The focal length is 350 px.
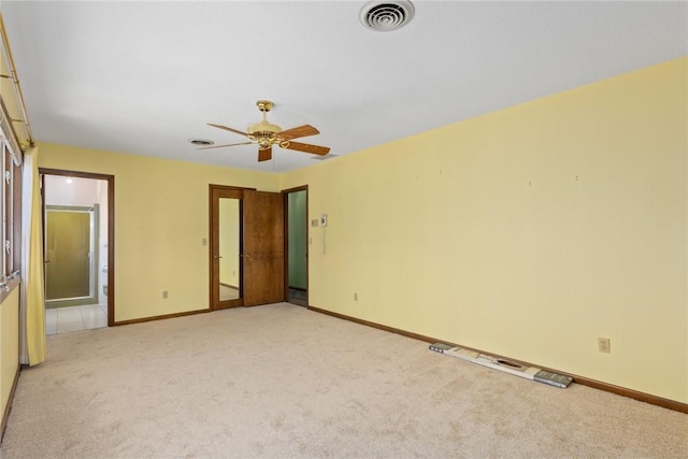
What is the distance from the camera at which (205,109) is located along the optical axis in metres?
3.24

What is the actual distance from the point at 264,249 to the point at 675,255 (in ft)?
17.6

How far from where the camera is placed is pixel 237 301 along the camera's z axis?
6039 millimetres

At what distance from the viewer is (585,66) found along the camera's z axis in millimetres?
2518

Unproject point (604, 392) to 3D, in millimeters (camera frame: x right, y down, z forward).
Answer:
(1984, 1243, 2697)

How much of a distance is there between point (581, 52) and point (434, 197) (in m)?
1.92

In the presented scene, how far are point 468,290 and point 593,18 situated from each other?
2.47 meters

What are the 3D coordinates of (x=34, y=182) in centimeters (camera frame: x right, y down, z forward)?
(-292, -45, 335)

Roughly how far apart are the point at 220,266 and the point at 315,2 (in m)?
5.08

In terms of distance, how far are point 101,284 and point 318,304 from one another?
4168 millimetres

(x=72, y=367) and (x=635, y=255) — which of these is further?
(x=72, y=367)

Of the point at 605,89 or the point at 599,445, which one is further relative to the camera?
the point at 605,89

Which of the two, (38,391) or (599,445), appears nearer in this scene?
(599,445)

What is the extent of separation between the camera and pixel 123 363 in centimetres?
338

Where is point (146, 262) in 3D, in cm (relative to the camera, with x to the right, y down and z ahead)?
(-287, 49, 516)

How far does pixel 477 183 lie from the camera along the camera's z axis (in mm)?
3574

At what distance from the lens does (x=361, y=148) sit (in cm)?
484

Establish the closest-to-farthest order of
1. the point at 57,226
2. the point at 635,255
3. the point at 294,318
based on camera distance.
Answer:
the point at 635,255, the point at 294,318, the point at 57,226

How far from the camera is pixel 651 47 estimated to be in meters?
2.28

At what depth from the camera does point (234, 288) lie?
20.7 ft

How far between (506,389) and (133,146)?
4.98 metres

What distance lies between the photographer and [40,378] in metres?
3.03

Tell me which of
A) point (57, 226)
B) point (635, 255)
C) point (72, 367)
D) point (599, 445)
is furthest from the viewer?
point (57, 226)
